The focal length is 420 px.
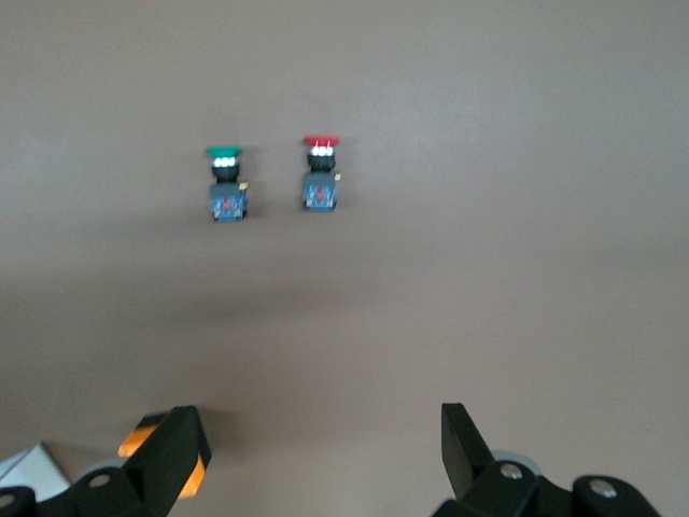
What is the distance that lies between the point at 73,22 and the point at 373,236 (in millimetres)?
388

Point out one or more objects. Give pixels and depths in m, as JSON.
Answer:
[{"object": "red button", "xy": [321, 172], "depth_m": 0.449}]

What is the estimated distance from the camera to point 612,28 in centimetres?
43.6

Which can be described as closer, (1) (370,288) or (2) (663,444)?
(1) (370,288)

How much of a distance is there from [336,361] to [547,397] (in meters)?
0.277

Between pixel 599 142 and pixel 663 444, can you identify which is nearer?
pixel 599 142

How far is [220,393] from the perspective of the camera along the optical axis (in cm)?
52.8

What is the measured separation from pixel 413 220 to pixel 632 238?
26.1 centimetres

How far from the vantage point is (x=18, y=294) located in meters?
0.495

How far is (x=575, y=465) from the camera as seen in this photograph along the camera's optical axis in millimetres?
558

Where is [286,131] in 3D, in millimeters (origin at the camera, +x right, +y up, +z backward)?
(-66, 141, -458)

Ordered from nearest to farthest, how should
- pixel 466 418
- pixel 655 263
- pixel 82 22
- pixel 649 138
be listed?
pixel 466 418
pixel 82 22
pixel 649 138
pixel 655 263

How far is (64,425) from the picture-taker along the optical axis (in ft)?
1.752

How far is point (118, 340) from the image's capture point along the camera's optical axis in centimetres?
51.0

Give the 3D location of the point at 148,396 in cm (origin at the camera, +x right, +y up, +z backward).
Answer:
(-25.4, -17.4, -52.7)

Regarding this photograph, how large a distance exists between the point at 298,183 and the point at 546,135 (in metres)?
0.281

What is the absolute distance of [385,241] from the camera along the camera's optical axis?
48.6cm

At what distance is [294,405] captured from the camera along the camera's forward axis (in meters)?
0.532
